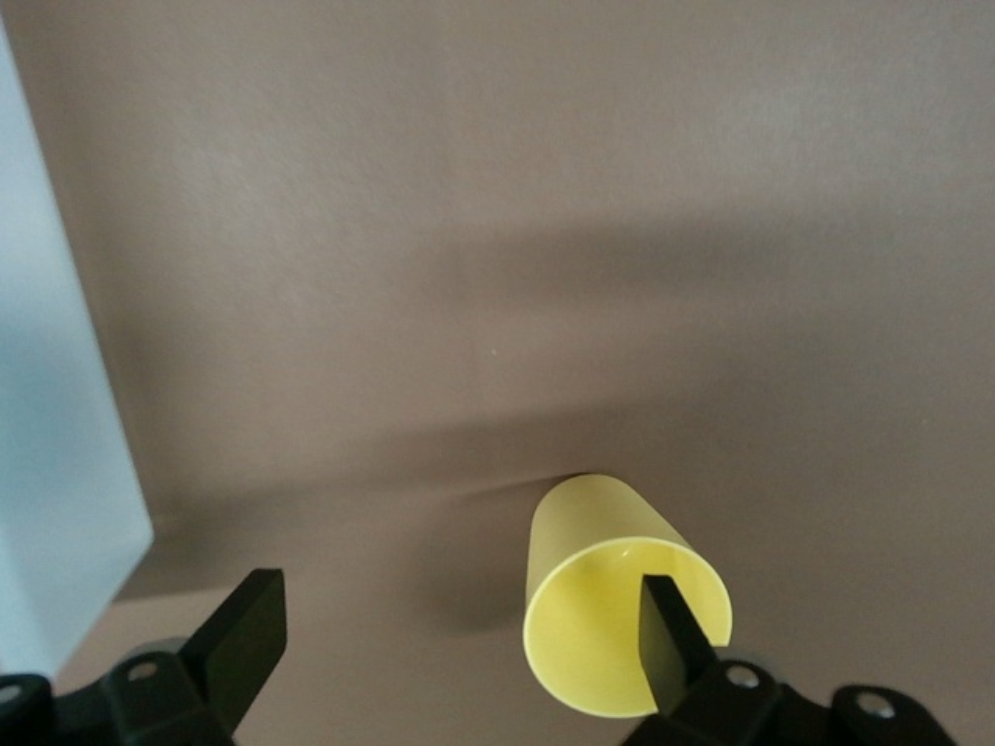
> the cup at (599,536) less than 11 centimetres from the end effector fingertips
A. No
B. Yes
B
